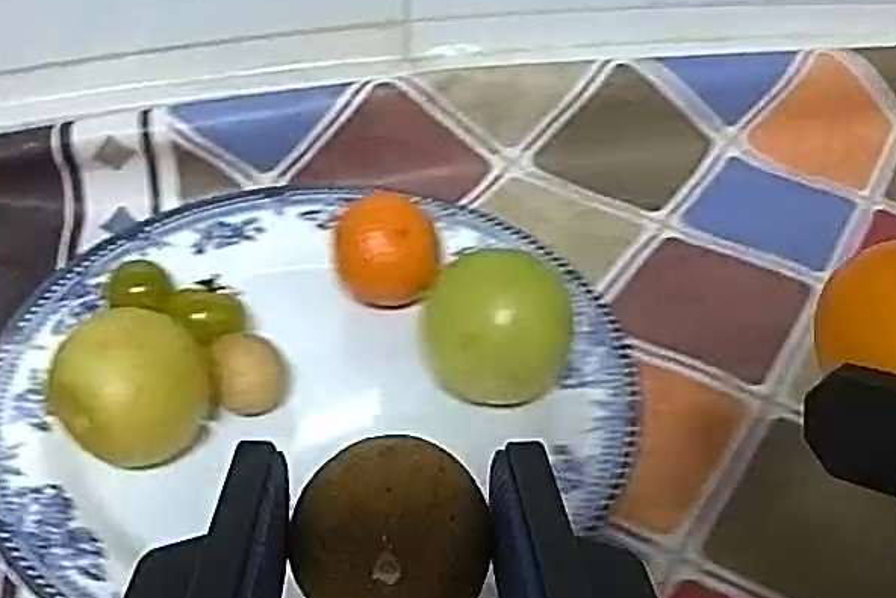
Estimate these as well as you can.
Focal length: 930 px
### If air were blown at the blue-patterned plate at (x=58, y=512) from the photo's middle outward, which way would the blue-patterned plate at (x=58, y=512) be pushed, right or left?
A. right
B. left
B

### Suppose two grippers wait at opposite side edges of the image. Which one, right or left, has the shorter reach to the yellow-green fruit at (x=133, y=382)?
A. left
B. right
A

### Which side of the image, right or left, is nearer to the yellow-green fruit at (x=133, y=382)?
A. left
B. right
A

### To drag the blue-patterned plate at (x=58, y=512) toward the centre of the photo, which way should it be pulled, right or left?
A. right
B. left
A

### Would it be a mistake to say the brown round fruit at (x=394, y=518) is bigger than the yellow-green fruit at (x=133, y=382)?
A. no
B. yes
B

